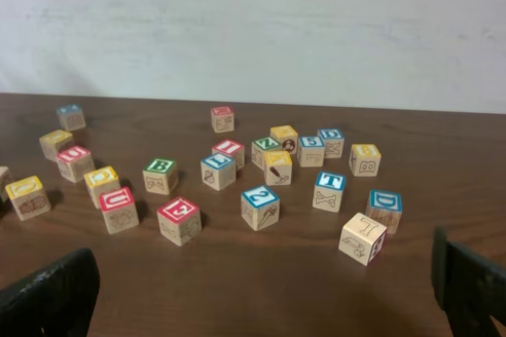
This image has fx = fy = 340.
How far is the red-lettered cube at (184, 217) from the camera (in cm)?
33.2
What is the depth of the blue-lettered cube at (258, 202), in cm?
34.8
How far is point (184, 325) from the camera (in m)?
0.253
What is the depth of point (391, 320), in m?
0.260
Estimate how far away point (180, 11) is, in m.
0.548
